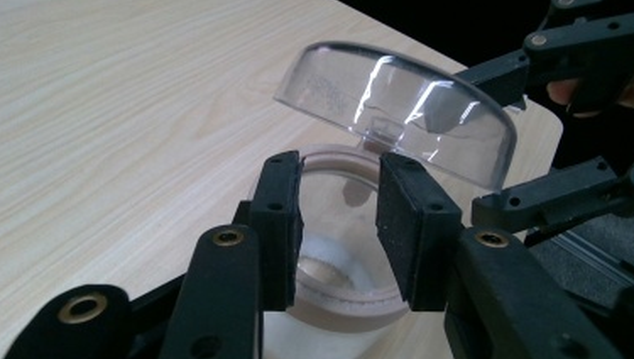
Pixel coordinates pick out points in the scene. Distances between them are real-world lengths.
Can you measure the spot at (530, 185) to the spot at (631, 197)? 3.0 centimetres
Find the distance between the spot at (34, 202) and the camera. 22.2 centimetres
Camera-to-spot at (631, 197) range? 12.1 centimetres
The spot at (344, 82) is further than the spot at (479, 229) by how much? 4.4 centimetres
